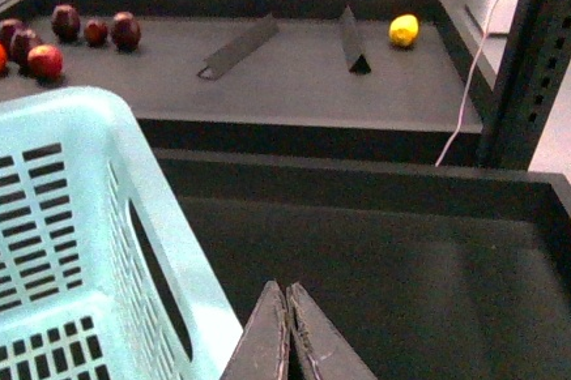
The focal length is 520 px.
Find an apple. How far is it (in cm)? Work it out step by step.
Position in the image: (126, 34)
Opposite edges: (126, 12), (126, 50)
Span in pixels = 50 - 12 = 38 px
Real span ≈ 9.8 cm
Depth = focal length · real span / span in pixels = 520 · 9.8 / 38 = 134.1 cm
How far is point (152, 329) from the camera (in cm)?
31.1
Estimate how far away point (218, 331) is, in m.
0.215
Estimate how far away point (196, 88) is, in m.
1.171
